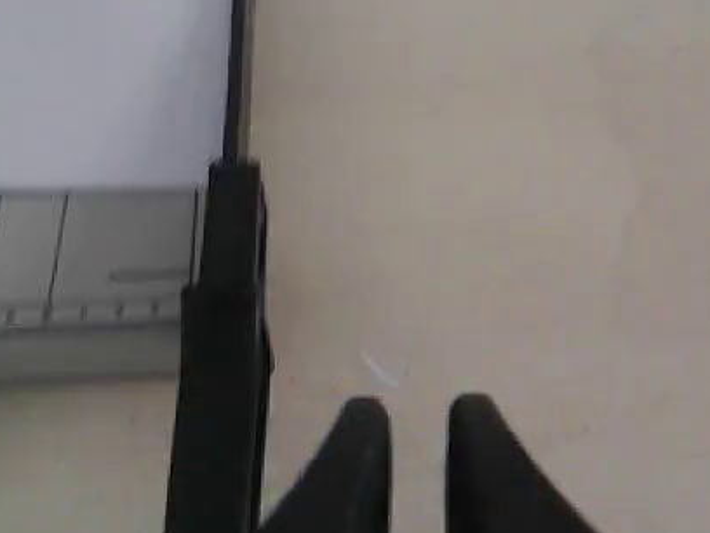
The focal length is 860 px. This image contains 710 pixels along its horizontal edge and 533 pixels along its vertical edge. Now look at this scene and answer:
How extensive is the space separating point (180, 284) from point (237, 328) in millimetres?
51

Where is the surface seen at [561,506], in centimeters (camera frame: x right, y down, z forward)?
(2.1, 2.4, 8.8)

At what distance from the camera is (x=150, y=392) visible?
0.292 metres

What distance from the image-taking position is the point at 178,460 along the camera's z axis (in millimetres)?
209

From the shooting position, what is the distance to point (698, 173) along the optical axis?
330mm

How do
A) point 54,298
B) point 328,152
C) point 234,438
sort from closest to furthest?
point 234,438 → point 54,298 → point 328,152

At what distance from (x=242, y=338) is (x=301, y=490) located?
136 millimetres

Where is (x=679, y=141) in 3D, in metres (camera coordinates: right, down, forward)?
(0.132, -0.051, 0.340)

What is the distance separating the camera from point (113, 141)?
11.93 inches

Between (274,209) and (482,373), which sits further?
(274,209)

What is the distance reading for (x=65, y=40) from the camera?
13.11 inches

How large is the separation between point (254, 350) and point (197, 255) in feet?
0.200

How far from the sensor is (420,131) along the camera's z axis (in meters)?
0.349

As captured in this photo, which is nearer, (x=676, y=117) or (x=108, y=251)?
(x=108, y=251)

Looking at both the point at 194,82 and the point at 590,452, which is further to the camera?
the point at 194,82

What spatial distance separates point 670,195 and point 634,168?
0.018 m

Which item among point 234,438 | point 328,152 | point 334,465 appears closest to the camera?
point 334,465

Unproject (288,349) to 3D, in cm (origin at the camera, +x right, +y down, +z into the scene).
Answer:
(-2.3, 2.8, 29.8)

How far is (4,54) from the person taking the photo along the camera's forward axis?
1.083ft

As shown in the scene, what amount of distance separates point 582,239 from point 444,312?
0.061 m

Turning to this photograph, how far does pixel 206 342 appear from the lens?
22.5 centimetres

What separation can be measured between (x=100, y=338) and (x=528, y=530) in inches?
7.96

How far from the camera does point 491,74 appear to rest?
36.6 centimetres
